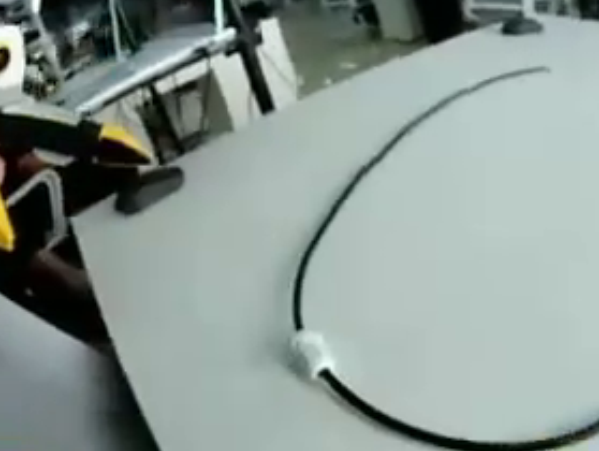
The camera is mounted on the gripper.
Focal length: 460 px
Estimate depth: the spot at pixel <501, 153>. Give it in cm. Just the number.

44

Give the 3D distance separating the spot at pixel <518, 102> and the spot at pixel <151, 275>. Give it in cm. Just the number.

50

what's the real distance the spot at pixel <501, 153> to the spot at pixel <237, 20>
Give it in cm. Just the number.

53

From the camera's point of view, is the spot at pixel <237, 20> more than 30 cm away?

Yes.

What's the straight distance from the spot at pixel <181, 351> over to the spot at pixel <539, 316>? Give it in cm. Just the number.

25

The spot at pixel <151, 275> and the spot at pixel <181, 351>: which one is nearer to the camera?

spot at pixel <181, 351>

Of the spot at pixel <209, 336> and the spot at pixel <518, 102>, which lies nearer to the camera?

spot at pixel <209, 336>

